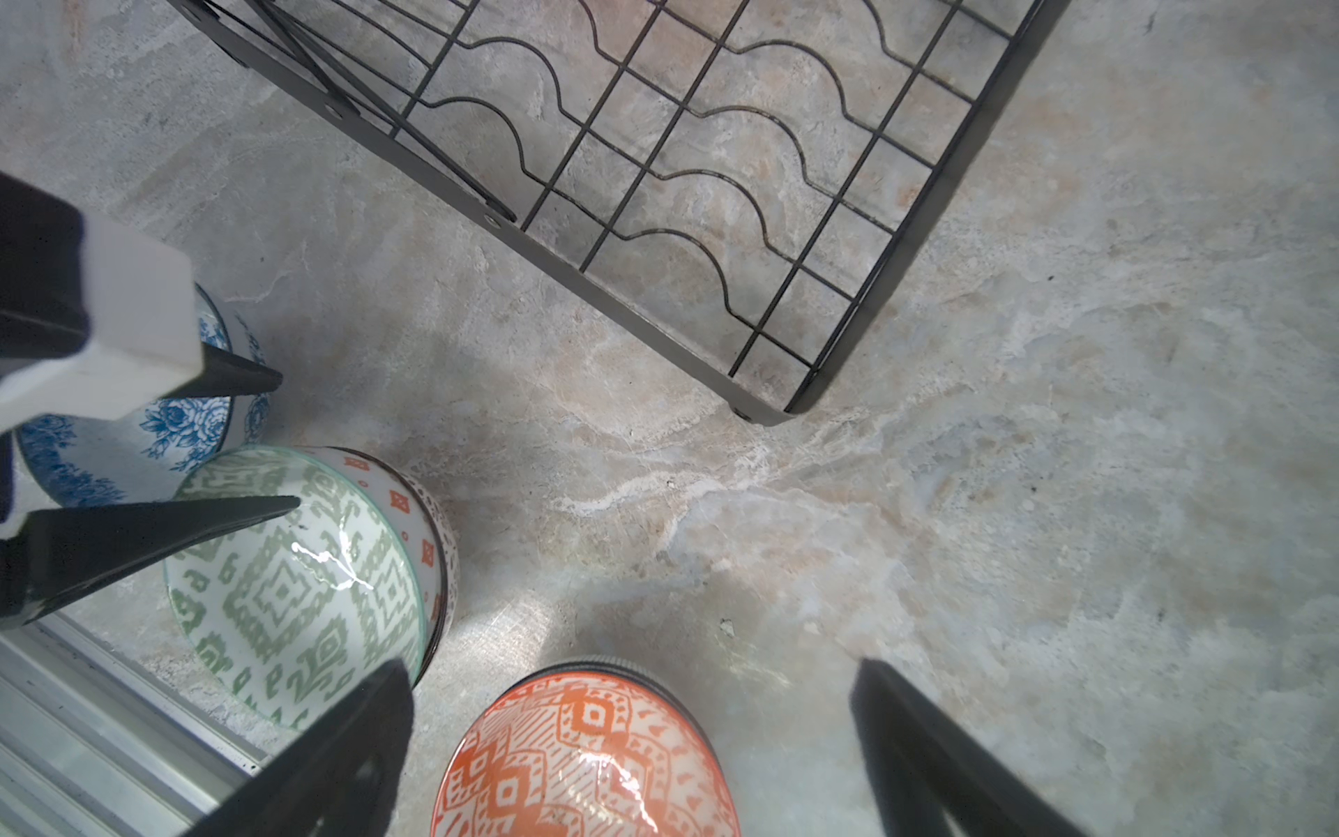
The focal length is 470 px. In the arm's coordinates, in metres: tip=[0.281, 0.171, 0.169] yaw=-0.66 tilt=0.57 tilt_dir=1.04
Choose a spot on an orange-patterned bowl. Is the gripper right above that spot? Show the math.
Orange-patterned bowl: pixel (583, 754)
Spot straight below the gripper: (654, 549)
Gap right in the picture ≈ -0.022 m
Gap up in the picture ≈ -0.050 m
Picture right, in the arm's axes = (cos(yaw), sin(yaw)) = (cos(-0.66), sin(-0.66)) = (0.790, -0.613)
Picture up, in the arm's axes = (-sin(yaw), cos(yaw)) = (0.613, 0.790)
Move = gap right × picture right + gap up × picture up = -0.022 × (0.790, -0.613) + (-0.050) × (0.613, 0.790) = (-0.048, -0.026) m
New position = tip + move = (0.281, 0.171) + (-0.048, -0.026) = (0.233, 0.145) m
Length of the move = √((-0.048)² + (-0.026)²) = 0.055 m
Lined up (within 0.02 m)? 0.055 ≥ 0.02, so no
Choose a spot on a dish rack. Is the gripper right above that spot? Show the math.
Dish rack: pixel (718, 158)
Spot straight below the gripper: (654, 549)
Gap right in the picture ≈ 0.038 m
Gap up in the picture ≈ 0.196 m
Picture right, in the arm's axes = (cos(yaw), sin(yaw)) = (cos(-0.66), sin(-0.66)) = (0.790, -0.613)
Picture up, in the arm's axes = (-sin(yaw), cos(yaw)) = (0.613, 0.790)
Move = gap right × picture right + gap up × picture up = 0.038 × (0.790, -0.613) + 0.196 × (0.613, 0.790) = (0.150, 0.132) m
New position = tip + move = (0.281, 0.171) + (0.150, 0.132) = (0.431, 0.303) m
Length of the move = √(0.150² + 0.132²) = 0.200 m
Lined up (within 0.02 m)? 0.200 ≥ 0.02, so no
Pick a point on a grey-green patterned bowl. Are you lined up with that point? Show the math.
Grey-green patterned bowl: pixel (295, 597)
Spot straight below the gripper: (654, 549)
Gap right in the picture ≈ -0.166 m
Gap up in the picture ≈ -0.014 m
Picture right, in the arm's axes = (cos(yaw), sin(yaw)) = (cos(-0.66), sin(-0.66)) = (0.790, -0.613)
Picture up, in the arm's axes = (-sin(yaw), cos(yaw)) = (0.613, 0.790)
Move = gap right × picture right + gap up × picture up = -0.166 × (0.790, -0.613) + (-0.014) × (0.613, 0.790) = (-0.140, 0.091) m
New position = tip + move = (0.281, 0.171) + (-0.140, 0.091) = (0.141, 0.262) m
Length of the move = √((-0.140)² + 0.091²) = 0.167 m
Lined up (within 0.02 m)? 0.167 ≥ 0.02, so no
